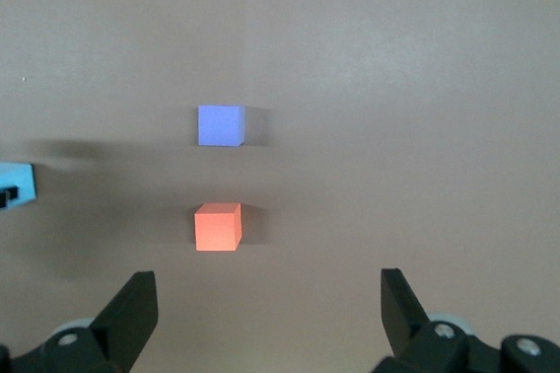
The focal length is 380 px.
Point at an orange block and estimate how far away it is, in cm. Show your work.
Pixel: (218, 220)
Edge pixels: (218, 203), (218, 250)
Apparent span = 250 - 203 = 47 px
Physical span: about 7.4 cm
Depth = focal length * physical span / apparent span = 380 * 7.4 / 47 = 59.8 cm
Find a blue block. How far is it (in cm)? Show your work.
Pixel: (220, 123)
Edge pixels: (198, 126), (244, 126)
Apparent span = 244 - 198 = 46 px
Physical span: about 6.8 cm
Depth = focal length * physical span / apparent span = 380 * 6.8 / 46 = 56.2 cm
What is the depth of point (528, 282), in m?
0.65
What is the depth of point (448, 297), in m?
0.66
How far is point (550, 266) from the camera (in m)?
0.64
